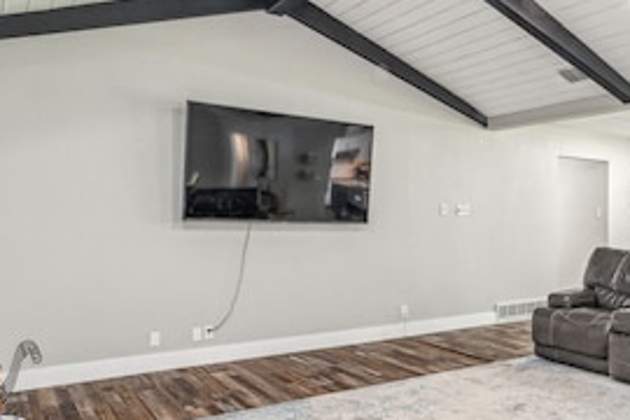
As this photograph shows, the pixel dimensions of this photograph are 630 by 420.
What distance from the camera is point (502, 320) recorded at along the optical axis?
702 centimetres

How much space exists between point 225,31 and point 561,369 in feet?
12.9

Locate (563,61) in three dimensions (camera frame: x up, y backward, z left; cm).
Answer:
(129, -522, -215)

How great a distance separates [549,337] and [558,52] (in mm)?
2332

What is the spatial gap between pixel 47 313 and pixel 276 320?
1698 mm

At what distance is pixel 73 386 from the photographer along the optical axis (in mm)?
5054

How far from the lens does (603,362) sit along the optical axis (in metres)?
4.43

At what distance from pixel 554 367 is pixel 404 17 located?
319 centimetres

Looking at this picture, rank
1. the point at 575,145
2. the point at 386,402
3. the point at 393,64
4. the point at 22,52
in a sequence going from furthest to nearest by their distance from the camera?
1. the point at 575,145
2. the point at 393,64
3. the point at 22,52
4. the point at 386,402

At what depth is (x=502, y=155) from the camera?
7.14 meters

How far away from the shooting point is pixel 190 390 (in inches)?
187

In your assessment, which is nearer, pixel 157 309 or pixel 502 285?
pixel 157 309

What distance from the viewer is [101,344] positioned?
5.25 m

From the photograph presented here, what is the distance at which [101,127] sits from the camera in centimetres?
532

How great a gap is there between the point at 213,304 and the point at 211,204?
0.85 meters

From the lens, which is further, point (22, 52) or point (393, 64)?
point (393, 64)

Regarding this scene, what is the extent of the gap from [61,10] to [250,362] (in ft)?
9.57

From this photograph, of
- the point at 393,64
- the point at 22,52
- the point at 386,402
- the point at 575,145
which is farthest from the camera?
the point at 575,145

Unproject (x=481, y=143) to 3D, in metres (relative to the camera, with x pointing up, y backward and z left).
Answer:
(0.75, -6.99, -1.90)

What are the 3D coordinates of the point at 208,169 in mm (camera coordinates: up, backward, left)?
(307, -5437, 762)

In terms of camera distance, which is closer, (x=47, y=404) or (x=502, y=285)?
(x=47, y=404)

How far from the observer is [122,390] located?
485cm

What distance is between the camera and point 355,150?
6028mm
